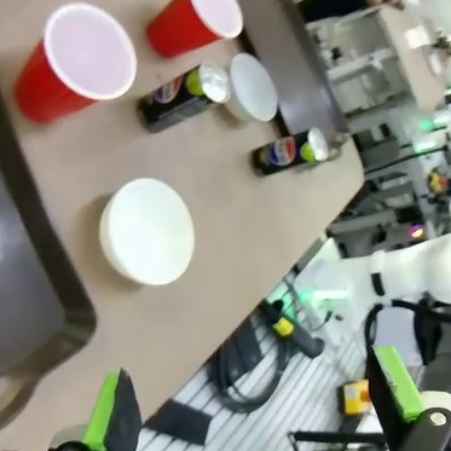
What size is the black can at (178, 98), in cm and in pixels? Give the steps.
Real size ≈ 12.0 cm
Opposite edges: (140, 117), (228, 75)
Size in pixels = √((228 − 140)² + (117 − 75)²) = 98 px
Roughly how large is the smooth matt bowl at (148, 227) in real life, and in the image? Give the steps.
Real size ≈ 11.1 cm
Opposite edges: (146, 179), (146, 284)
Size in pixels = 284 − 179 = 105 px
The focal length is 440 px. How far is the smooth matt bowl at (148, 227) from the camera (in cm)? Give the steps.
Distance from the camera = focal length × real size ÷ size in pixels = 440 × 11.1 ÷ 105 = 46.5 cm
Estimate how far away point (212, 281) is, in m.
0.57
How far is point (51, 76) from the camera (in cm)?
34.3
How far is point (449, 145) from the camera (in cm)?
244.2
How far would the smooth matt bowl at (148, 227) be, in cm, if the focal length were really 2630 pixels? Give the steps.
Distance from the camera = focal length × real size ÷ size in pixels = 2630 × 11.1 ÷ 105 = 278.0 cm
